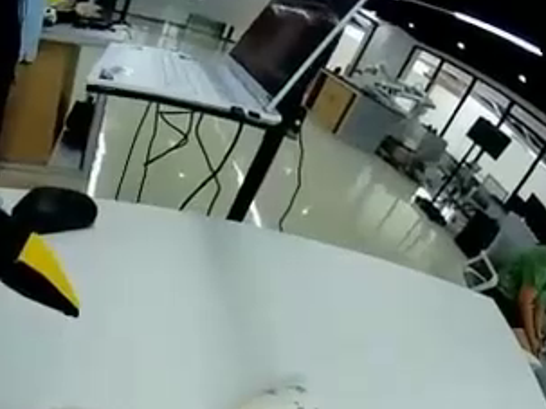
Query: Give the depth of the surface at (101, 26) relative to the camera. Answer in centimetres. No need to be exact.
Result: approximately 163cm
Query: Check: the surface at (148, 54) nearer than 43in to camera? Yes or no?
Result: yes
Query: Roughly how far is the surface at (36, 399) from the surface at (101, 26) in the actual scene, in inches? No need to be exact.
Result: approximately 74in
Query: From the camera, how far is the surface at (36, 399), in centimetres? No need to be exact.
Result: approximately 21cm
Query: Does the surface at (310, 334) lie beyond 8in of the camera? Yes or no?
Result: yes
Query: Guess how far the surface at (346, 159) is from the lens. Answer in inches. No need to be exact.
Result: approximately 163in
